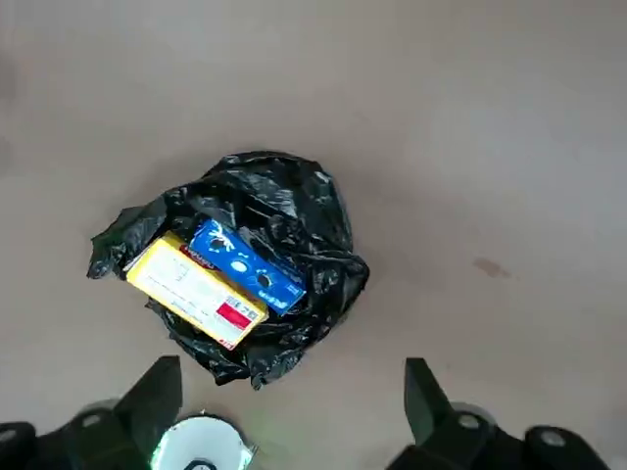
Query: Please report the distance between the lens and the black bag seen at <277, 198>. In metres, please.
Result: 0.482 metres or so.
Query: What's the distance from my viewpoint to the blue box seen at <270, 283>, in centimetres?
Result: The blue box seen at <270, 283> sits about 56.3 centimetres away.
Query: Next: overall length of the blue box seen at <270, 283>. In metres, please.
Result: Maybe 0.176 metres.
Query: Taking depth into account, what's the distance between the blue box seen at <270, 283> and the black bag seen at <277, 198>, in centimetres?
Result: About 14.3 centimetres apart.
